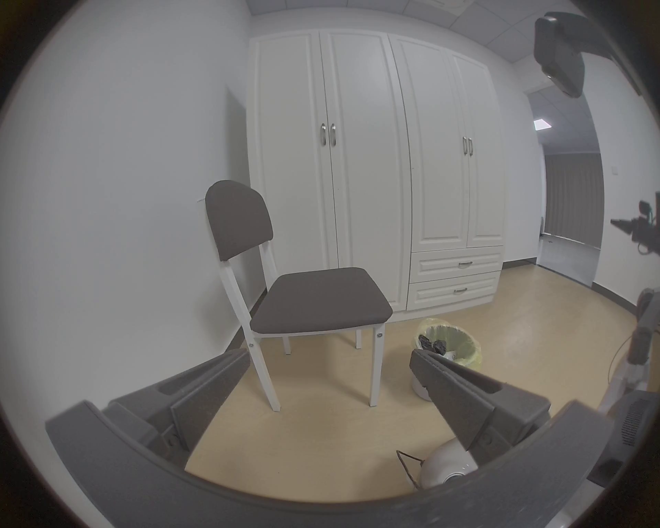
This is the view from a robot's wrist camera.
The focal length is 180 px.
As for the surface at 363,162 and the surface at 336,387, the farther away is the surface at 363,162.
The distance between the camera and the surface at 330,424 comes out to 49.9 cm.
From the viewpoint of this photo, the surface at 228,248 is 38.2 cm away.
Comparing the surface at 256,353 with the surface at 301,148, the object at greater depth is the surface at 301,148.
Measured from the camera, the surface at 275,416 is 52.6 cm away.
